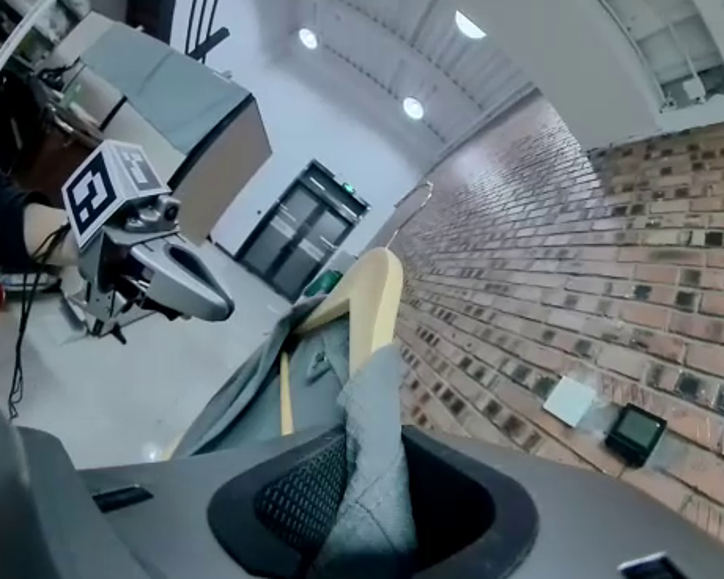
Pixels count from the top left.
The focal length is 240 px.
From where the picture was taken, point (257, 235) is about six hundred seventy-seven centimetres away.
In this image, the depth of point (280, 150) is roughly six hundred forty centimetres.
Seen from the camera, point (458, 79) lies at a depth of four hundred seventy-two centimetres.
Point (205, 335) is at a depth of two hundred fifty-two centimetres.
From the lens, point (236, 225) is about six hundred sixty-one centimetres away.
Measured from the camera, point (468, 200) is two hundred seven centimetres away.
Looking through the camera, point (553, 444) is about thirty-nine centimetres away.
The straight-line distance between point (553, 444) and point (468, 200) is two hundred fourteen centimetres.
